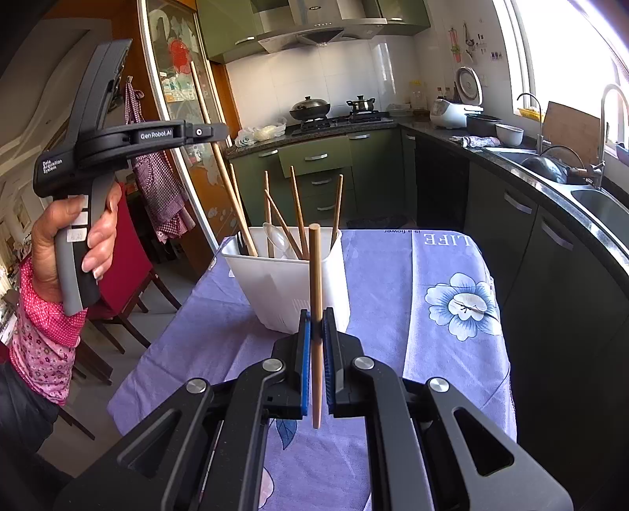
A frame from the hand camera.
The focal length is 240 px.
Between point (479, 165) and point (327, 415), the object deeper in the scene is point (479, 165).
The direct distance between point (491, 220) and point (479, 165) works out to 20.7 cm.
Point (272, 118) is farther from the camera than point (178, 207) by 70.9 cm.
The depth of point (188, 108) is 113.4 cm.
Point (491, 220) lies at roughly 69.1 cm from the camera.
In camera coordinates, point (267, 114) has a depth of 187.2 cm.
